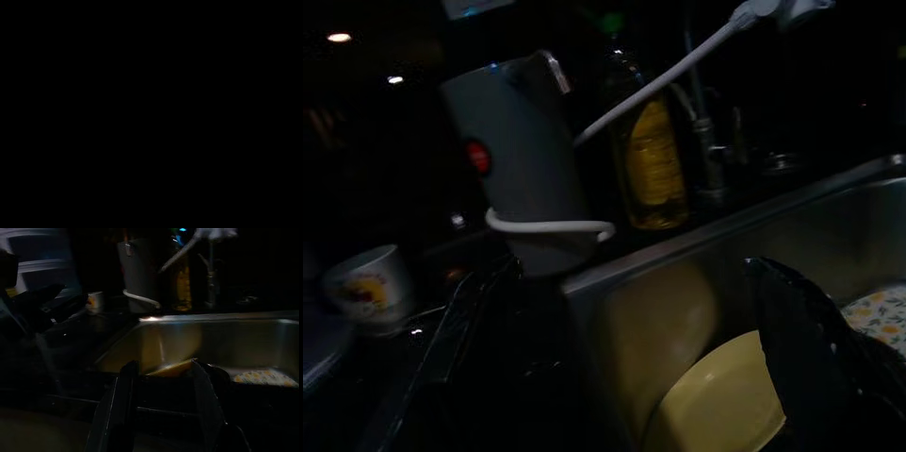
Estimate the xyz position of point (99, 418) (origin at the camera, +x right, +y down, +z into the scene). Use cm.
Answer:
(-1.8, 3.0, 6.9)

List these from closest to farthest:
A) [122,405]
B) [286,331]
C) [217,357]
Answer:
[122,405], [286,331], [217,357]

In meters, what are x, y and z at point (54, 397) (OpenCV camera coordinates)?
(-0.136, 0.087, 0.271)

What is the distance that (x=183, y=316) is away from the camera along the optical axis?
632mm

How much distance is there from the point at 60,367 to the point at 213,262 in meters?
0.53

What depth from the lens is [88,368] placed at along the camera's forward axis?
1.279 feet

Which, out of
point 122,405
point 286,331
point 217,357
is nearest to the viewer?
point 122,405

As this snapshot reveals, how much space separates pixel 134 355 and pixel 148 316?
0.15m

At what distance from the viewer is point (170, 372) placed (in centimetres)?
52.0

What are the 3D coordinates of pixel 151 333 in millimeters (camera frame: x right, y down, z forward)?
(8, -13, 647)

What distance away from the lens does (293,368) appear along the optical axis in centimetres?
50.7

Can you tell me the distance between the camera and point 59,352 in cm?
43.1

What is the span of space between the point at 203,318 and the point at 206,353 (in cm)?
12.1

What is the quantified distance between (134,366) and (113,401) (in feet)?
0.09

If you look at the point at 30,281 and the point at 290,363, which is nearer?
the point at 290,363

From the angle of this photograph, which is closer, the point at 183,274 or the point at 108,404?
the point at 108,404

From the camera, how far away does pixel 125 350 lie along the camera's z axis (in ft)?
1.85

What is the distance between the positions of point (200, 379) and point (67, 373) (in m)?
0.29

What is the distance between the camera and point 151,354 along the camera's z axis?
0.67 metres

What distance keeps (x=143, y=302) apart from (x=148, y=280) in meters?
0.07

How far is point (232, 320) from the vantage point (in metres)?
0.58

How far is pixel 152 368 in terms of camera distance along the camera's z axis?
0.68 meters

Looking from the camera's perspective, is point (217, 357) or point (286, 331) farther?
point (217, 357)
